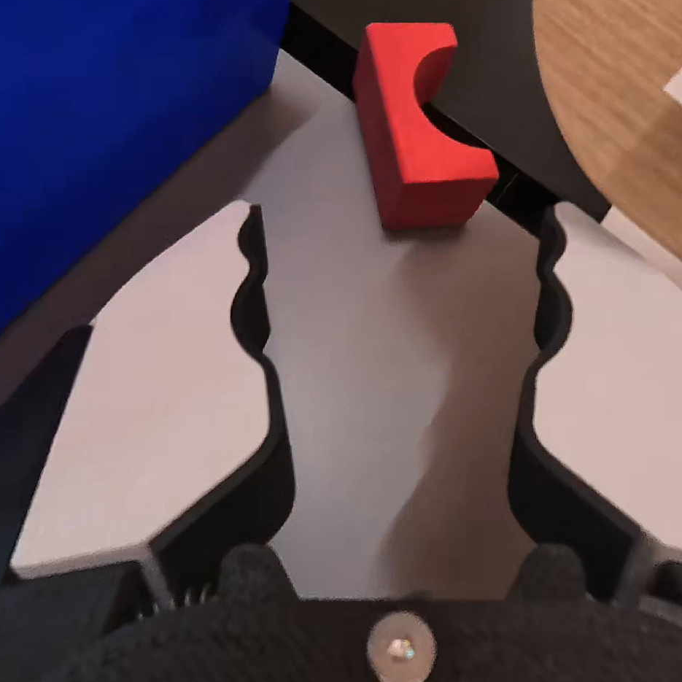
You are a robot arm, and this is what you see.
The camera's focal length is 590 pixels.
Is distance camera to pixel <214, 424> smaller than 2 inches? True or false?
False.
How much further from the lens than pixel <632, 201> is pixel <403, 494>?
2.7 inches.
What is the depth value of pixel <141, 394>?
3.3 inches.
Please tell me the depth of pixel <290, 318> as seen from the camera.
6.9 inches.
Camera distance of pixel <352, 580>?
6.2 inches.
